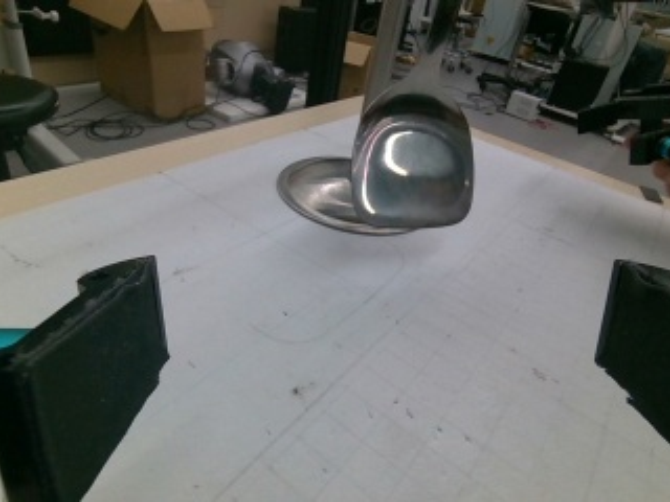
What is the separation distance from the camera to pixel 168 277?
0.291 meters

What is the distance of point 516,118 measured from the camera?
3.036 m

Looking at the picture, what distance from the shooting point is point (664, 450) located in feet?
0.786

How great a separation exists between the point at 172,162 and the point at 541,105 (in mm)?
3271

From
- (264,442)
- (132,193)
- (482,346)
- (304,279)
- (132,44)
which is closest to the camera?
(264,442)

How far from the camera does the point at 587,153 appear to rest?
2.645 metres

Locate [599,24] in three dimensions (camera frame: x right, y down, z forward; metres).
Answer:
(1.869, -1.604, 3.179)

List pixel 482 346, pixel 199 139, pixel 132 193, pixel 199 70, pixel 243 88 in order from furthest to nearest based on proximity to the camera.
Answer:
pixel 243 88 > pixel 199 70 > pixel 199 139 > pixel 132 193 > pixel 482 346

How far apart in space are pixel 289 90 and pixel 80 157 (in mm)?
1071

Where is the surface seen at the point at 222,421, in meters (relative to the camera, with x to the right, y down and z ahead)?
(-0.053, 0.080, 0.213)

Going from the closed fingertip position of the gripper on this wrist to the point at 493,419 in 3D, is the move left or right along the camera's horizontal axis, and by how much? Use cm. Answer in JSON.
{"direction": "right", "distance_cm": 7.4}

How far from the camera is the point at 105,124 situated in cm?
197.2

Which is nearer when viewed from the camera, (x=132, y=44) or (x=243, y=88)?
(x=132, y=44)

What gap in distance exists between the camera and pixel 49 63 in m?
2.152

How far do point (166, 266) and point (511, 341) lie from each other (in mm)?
230

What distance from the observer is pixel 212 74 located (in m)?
2.365

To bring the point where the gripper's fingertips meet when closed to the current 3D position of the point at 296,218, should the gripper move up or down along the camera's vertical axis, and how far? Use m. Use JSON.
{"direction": "up", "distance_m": 0.034}

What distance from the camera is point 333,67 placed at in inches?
55.45

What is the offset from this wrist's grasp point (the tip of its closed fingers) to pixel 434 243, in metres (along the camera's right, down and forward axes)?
(0.073, -0.014, 0.264)

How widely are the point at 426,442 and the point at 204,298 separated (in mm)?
153

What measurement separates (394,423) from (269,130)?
1.442 feet

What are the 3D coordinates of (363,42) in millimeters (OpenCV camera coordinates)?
(149, -1098, 2387)

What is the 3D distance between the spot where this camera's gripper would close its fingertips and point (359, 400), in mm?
141

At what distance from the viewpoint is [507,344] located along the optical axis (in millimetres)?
290

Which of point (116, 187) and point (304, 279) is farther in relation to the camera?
point (116, 187)

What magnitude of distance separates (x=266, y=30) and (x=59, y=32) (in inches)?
42.54

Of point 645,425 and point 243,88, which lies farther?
point 243,88
